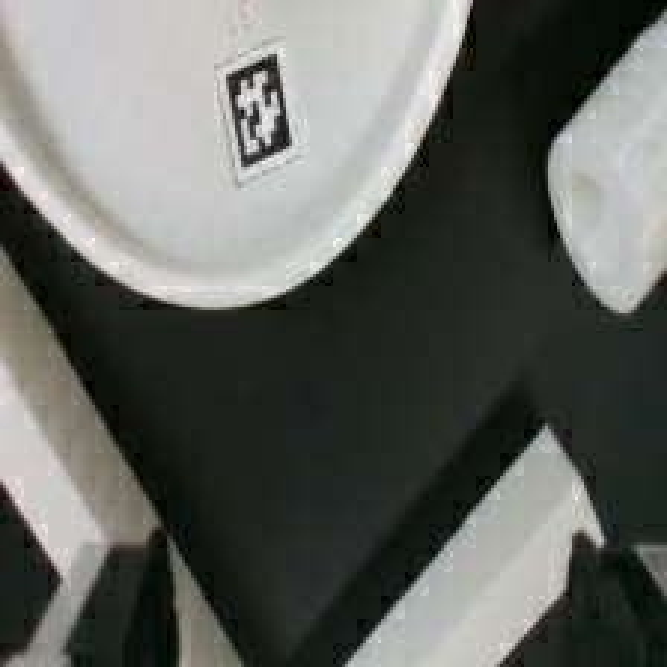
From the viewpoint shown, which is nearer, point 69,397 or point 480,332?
point 69,397

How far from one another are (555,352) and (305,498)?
0.376 feet

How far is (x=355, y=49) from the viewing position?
17.6 centimetres

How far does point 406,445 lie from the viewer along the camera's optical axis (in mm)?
207

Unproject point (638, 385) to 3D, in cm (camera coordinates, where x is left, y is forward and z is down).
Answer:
(-13.2, 20.8, 1.4)

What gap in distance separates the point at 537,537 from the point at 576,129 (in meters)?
0.089

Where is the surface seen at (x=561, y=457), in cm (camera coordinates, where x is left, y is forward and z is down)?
(-9.1, 19.3, 3.0)

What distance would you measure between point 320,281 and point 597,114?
0.108m

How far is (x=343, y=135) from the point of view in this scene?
179 mm

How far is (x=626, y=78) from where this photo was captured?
0.166 metres

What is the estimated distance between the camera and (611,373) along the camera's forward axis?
8.12 inches

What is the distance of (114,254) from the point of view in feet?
0.573

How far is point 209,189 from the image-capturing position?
179 mm

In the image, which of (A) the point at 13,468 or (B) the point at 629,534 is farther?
(B) the point at 629,534

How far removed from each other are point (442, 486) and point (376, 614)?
0.153ft

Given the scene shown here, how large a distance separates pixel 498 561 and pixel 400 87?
11.3 cm

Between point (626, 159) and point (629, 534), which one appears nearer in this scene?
point (626, 159)

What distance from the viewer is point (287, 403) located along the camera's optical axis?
0.664 feet

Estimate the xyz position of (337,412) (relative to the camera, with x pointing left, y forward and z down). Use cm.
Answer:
(0.0, 20.4, 2.1)

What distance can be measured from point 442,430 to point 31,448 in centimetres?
15.9

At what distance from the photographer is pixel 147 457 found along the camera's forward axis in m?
0.204
